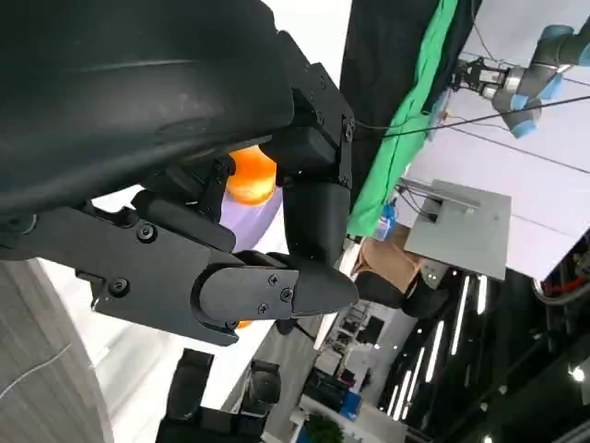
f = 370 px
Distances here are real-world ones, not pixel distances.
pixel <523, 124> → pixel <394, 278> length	0.71 m.
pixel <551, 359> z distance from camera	3.72 m.
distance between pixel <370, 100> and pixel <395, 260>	0.74 m.
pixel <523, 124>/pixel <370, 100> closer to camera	Pixel <370, 100>.
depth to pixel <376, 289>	1.97 m.
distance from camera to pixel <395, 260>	1.38 m.
